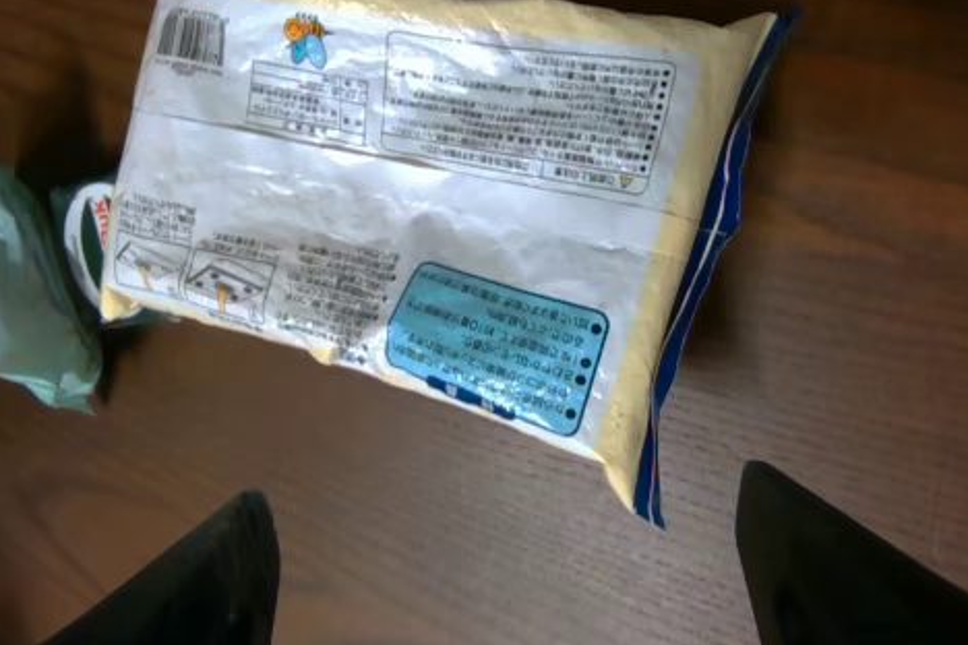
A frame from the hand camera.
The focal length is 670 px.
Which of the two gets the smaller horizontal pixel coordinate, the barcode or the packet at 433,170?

the barcode

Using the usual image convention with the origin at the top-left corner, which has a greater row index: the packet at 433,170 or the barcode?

the packet

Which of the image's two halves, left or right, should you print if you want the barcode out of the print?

right

